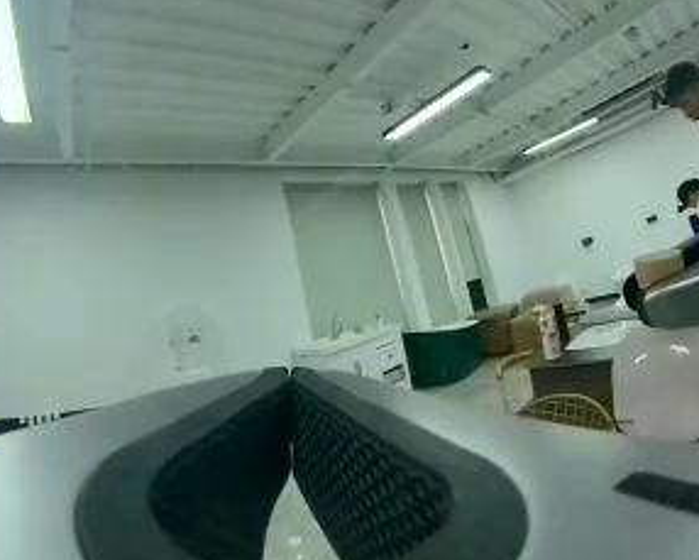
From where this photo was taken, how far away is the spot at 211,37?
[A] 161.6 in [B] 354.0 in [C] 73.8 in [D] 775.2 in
C
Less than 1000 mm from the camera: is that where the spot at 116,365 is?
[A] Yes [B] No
B
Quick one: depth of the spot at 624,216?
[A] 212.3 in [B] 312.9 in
A
